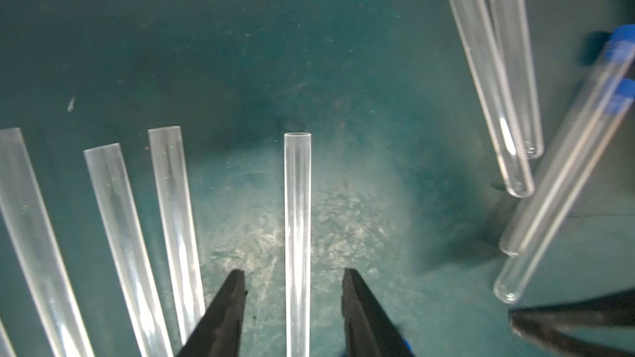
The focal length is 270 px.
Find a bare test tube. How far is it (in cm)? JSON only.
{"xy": [166, 140], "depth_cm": 14.4}
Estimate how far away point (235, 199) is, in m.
0.153
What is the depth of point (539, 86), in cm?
17.4
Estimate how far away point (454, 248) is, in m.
0.178
